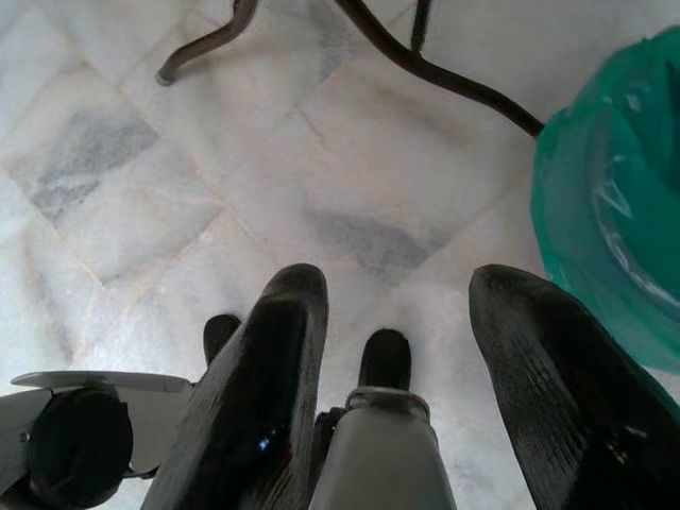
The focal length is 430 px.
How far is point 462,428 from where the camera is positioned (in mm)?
601

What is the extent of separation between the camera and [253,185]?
2.241 feet

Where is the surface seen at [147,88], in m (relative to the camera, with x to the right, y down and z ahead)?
(-0.335, -0.285, 0.738)

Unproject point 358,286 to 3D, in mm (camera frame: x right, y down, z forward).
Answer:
(27, 50, 644)

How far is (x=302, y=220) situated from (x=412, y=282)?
0.193 meters

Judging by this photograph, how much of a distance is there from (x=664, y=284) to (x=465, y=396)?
0.339m

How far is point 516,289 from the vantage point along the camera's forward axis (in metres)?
0.080

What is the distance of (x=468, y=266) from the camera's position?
623 mm

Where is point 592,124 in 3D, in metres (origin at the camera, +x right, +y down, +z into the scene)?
(0.209, -0.107, 0.354)

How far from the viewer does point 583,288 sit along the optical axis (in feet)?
1.254

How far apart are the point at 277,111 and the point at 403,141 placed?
20.9 cm

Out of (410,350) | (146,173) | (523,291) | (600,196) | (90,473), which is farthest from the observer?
(146,173)

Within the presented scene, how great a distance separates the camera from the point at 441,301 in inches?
24.55

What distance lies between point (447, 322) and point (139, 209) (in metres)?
0.526

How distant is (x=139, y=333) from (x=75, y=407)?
41.5 cm

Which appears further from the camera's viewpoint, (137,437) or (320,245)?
(320,245)

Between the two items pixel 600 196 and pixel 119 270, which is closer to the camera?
pixel 600 196

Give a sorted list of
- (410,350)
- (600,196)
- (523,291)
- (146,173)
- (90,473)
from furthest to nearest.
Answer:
(146,173) → (410,350) → (600,196) → (90,473) → (523,291)

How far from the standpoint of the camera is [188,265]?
2.244 feet

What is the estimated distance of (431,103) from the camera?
653 mm

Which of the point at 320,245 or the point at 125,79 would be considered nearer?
the point at 320,245

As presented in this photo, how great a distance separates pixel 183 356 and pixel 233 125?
0.377 metres

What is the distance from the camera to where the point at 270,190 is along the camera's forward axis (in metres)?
0.678
